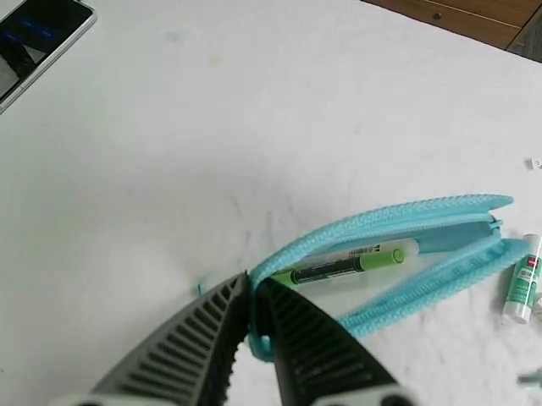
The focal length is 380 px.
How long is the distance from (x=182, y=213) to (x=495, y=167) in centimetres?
30.5

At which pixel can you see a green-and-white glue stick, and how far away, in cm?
(521, 278), 32.5 cm

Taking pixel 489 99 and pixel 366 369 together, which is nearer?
pixel 366 369

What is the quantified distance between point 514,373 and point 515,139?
0.22 meters

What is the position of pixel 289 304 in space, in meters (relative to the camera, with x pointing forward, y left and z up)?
(0.118, -0.006, -0.030)

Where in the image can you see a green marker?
(346, 262)

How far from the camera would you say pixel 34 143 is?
0.39 m

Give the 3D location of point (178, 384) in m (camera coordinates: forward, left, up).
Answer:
(0.084, 0.020, -0.039)

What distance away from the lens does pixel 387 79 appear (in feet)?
1.35

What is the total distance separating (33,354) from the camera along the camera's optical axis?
1.032 feet

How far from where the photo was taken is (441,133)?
387mm

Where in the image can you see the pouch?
(398,254)

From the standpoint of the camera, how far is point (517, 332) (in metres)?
0.32

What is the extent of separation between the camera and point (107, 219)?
0.36m

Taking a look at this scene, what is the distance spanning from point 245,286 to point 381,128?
0.31 meters

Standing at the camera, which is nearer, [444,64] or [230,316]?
[230,316]

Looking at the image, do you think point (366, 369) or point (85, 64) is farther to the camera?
point (85, 64)

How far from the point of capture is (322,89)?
1.339 ft

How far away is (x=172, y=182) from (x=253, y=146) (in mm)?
87

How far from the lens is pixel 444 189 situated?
36.5cm
